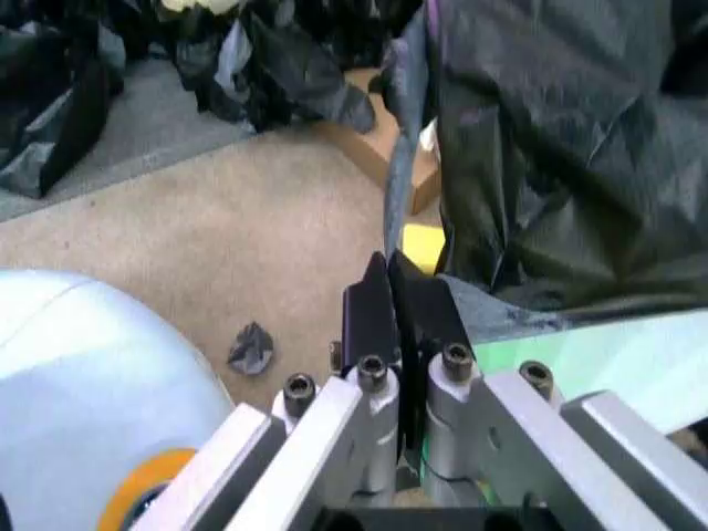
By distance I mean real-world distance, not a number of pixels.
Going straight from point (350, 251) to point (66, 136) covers fifty-two centimetres.
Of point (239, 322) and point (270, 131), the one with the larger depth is point (270, 131).
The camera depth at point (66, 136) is sixty-three centimetres.
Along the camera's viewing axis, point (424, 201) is seventy centimetres out.
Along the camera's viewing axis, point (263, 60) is sixty-eight centimetres out.
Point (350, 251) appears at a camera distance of sixty-four centimetres.
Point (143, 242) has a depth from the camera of sixty centimetres.
